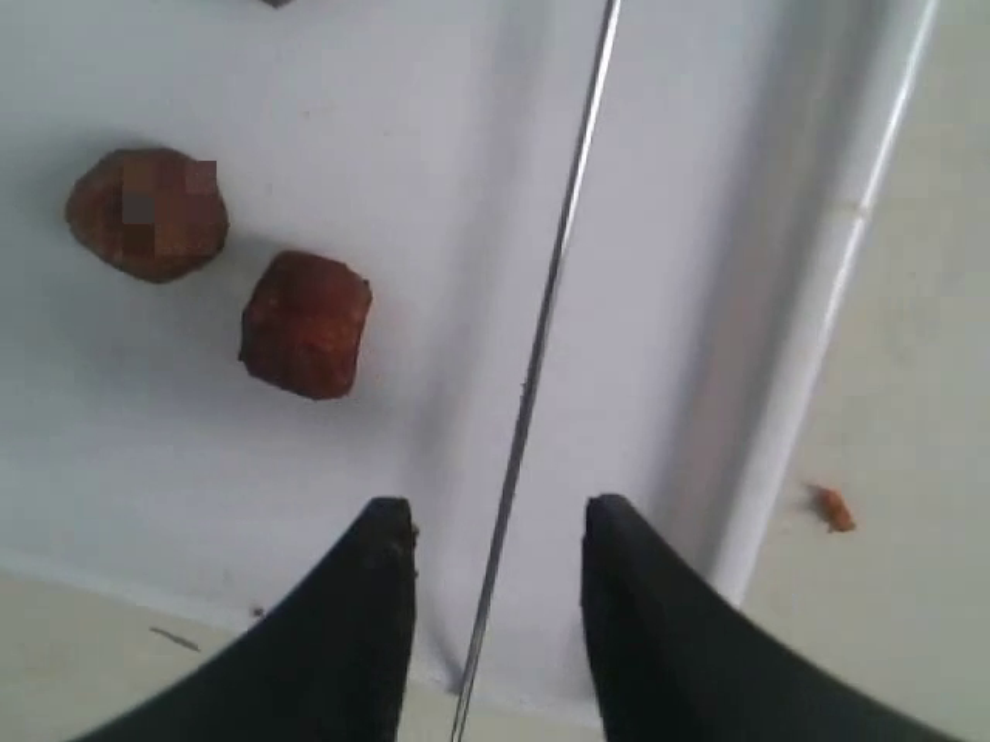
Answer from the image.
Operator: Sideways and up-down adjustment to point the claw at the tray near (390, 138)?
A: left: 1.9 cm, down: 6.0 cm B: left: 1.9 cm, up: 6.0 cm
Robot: B: left: 1.9 cm, up: 6.0 cm
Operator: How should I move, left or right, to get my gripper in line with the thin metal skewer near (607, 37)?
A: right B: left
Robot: A: right
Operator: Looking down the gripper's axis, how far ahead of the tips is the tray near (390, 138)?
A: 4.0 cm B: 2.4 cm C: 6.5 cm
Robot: A: 4.0 cm
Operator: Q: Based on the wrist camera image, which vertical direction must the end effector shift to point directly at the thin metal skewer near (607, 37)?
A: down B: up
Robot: B: up
